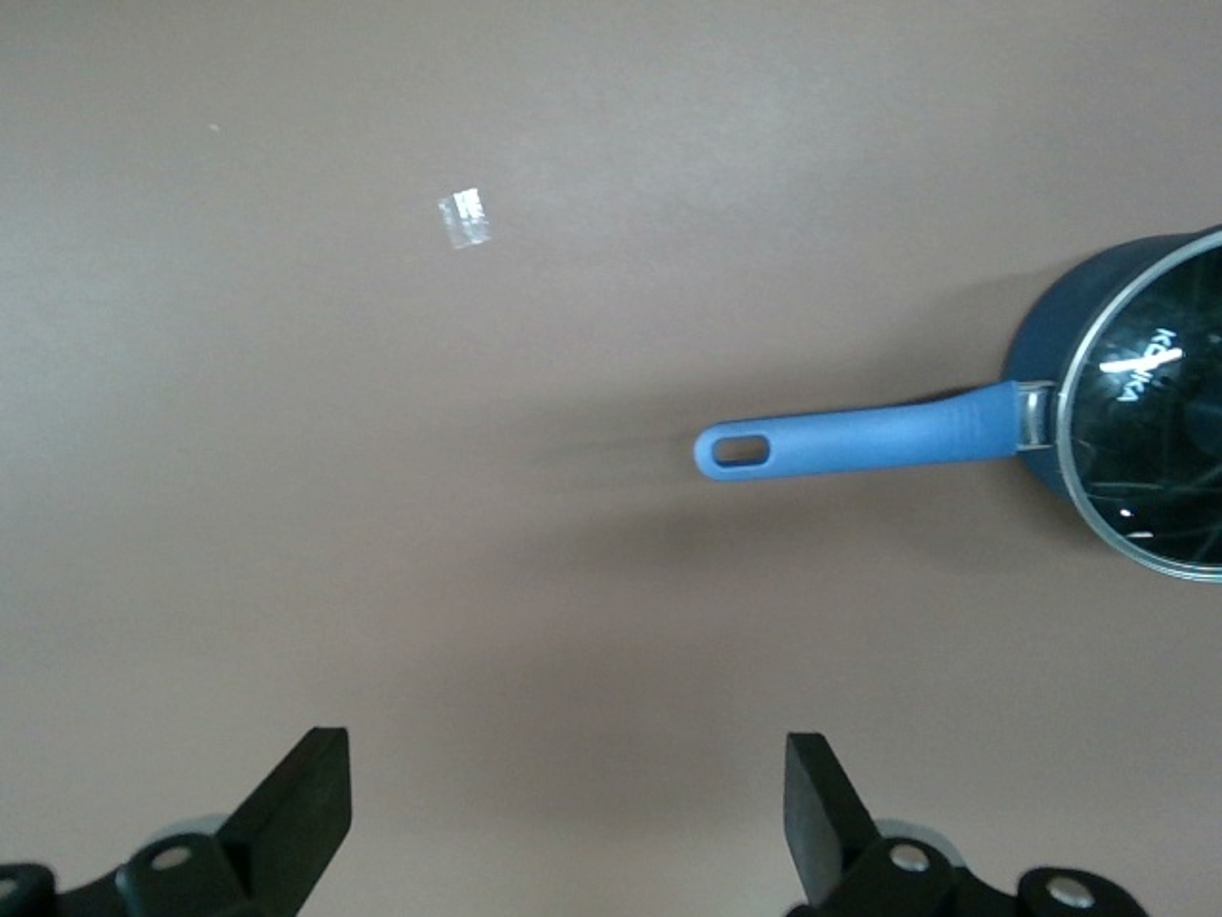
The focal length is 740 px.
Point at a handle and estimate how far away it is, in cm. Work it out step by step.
Pixel: (860, 436)
Edges: (698, 464), (1050, 412)
Span in the image = √((1050 − 698)² + (464 − 412)²) = 356 px
True span ≈ 17.6 cm
Depth = focal length × true span ÷ span in the image = 740 × 17.6 ÷ 356 = 36.6 cm
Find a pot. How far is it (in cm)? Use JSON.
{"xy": [1137, 430], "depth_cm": 36.7}
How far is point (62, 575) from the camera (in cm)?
52.9
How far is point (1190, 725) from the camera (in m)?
0.472
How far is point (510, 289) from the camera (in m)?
0.446
